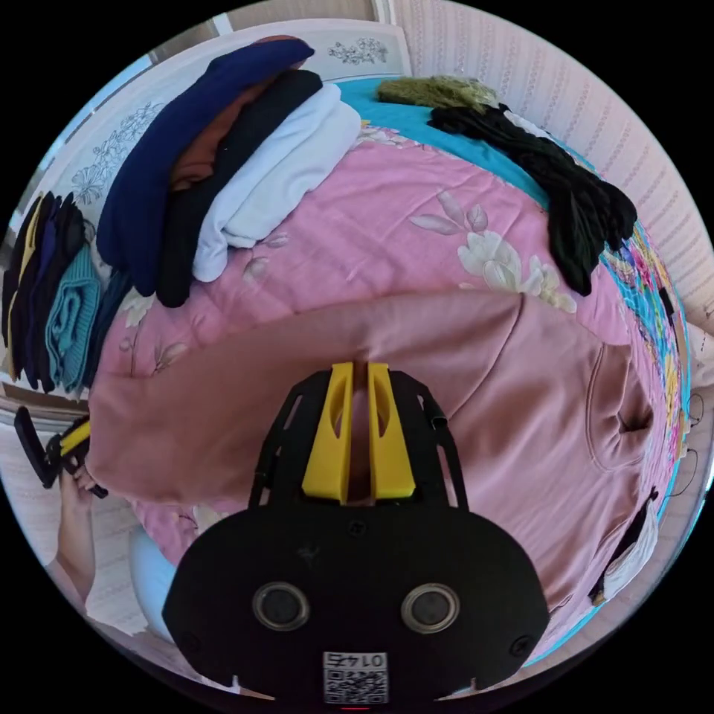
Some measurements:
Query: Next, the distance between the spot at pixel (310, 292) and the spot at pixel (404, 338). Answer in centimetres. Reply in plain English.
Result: Straight-line distance, the spot at pixel (310, 292) to the spot at pixel (404, 338): 8.2 centimetres.
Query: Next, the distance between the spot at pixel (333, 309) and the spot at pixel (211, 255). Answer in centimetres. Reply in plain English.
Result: Straight-line distance, the spot at pixel (333, 309) to the spot at pixel (211, 255): 13.0 centimetres.
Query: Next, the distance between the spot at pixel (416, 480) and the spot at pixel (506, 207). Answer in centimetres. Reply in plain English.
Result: Straight-line distance, the spot at pixel (416, 480) to the spot at pixel (506, 207): 29.6 centimetres.
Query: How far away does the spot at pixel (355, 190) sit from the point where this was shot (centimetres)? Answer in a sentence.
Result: In camera coordinates, the spot at pixel (355, 190) has a depth of 17.8 centimetres.
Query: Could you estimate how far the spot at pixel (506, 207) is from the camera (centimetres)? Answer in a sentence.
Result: Measured from the camera, the spot at pixel (506, 207) is 16.9 centimetres away.
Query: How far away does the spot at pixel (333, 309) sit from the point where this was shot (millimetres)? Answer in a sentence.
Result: The spot at pixel (333, 309) appears at a camera distance of 148 millimetres.
